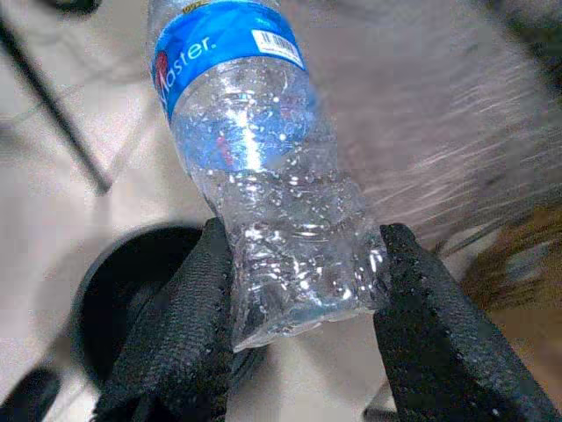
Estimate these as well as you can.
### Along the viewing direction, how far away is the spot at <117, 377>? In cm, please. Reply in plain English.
The spot at <117, 377> sits about 5.7 cm away.

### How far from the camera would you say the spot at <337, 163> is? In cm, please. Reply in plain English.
The spot at <337, 163> sits about 10.2 cm away.

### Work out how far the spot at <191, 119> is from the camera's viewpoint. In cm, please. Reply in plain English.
The camera is 9.9 cm from the spot at <191, 119>.

